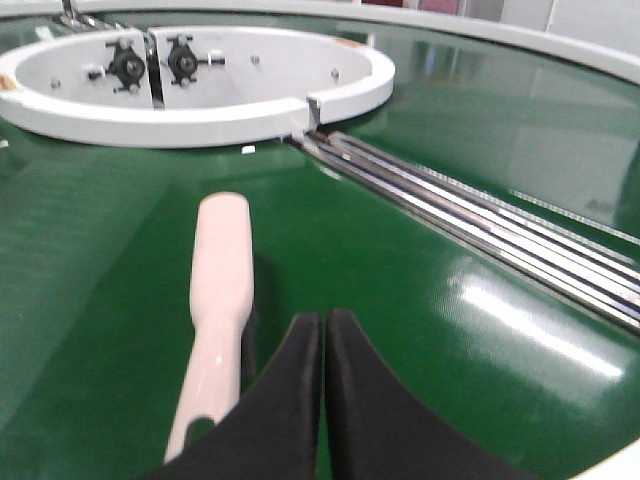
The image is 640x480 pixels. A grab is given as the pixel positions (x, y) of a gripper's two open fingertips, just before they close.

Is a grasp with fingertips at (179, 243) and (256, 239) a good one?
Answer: No

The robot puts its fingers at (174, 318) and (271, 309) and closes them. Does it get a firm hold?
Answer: Yes

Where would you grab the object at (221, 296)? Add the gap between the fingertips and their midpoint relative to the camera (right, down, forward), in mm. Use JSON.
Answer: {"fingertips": [[173, 319], [272, 313]], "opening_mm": 60, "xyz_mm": [-60, 57, 305]}

